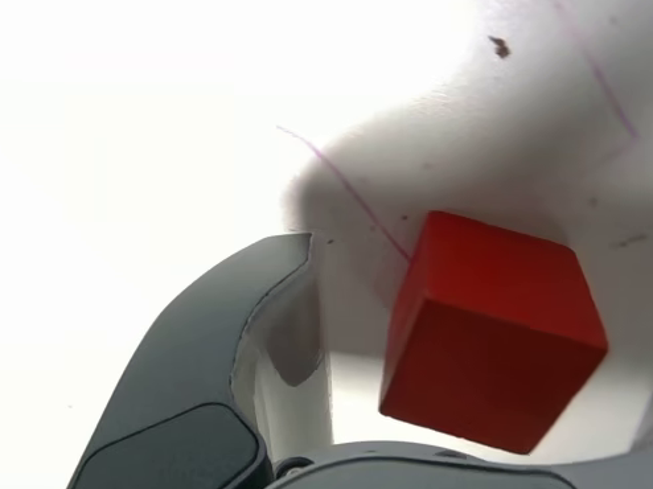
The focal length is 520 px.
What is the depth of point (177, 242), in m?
0.162
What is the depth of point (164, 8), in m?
0.121
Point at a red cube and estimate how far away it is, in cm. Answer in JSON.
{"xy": [499, 338], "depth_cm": 11.1}
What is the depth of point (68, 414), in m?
0.235
